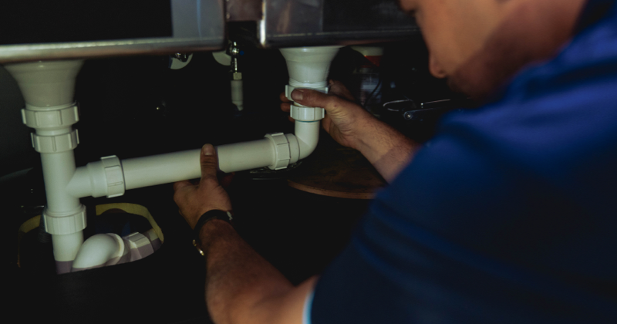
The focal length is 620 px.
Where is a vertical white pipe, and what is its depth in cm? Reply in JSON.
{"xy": [54, 162], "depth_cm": 67.2}
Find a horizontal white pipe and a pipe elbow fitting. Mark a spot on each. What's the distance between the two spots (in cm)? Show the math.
Horizontal white pipe: pixel (190, 163), depth ≈ 76.5 cm
Pipe elbow fitting: pixel (99, 251), depth ≈ 68.8 cm
Gap across the image ≈ 13.2 cm
Depth gap = 76.5 - 68.8 = 7.7 cm
Straight-line distance = √(gap across the image² + depth gap²) = √(13.2² + 7.7²) = 15.3 cm
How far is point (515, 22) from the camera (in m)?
0.447
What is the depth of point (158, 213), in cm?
81.0
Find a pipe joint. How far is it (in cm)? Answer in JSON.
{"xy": [50, 116], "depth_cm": 64.2}
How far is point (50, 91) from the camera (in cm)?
63.3
